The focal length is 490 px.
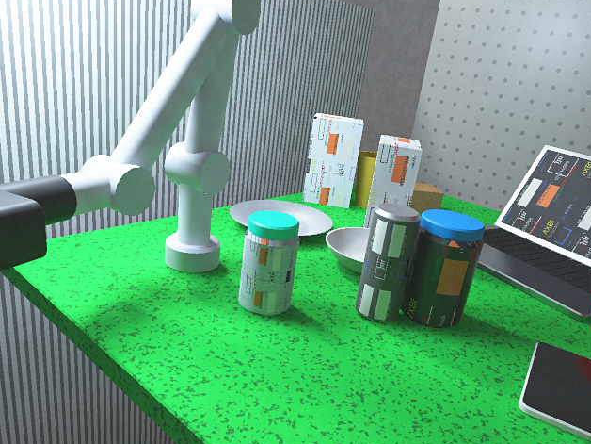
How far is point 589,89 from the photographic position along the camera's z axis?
106.3 centimetres

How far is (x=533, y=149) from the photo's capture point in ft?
3.80

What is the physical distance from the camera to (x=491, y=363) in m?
0.52

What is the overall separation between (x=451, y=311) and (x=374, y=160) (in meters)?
0.46

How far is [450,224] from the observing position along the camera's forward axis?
541 millimetres

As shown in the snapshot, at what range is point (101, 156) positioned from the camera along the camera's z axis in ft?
1.76

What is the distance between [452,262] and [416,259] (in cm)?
4.2

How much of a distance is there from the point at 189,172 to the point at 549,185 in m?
0.70

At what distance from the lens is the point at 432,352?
0.52m

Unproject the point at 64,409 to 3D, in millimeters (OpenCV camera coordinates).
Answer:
(-450, 365, 938)

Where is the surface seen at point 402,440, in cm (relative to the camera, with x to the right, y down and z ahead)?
(8.8, 18.0, 39.2)

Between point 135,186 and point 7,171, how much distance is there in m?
0.34

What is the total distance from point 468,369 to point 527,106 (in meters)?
0.86

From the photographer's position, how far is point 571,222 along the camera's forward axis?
2.848ft

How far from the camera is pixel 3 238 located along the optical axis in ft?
1.17

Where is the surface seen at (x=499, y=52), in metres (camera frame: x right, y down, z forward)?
(0.489, -0.406, 1.176)

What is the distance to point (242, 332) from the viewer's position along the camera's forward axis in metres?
0.51
